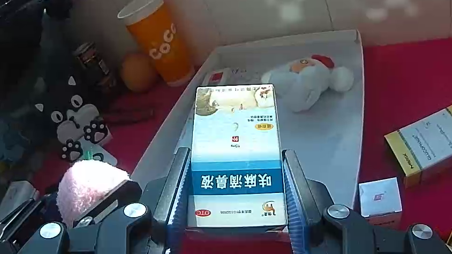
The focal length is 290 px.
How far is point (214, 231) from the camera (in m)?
0.10
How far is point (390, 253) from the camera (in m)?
0.06
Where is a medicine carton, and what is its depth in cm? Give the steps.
Position in the image: (236, 154)
Opposite edges: (191, 156), (281, 156)
Span in the image = 281 − 191 = 90 px
True span ≈ 3.6 cm
Depth = focal length × true span ÷ span in the image = 290 × 3.6 ÷ 90 = 11.6 cm
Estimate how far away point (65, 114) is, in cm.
49.4
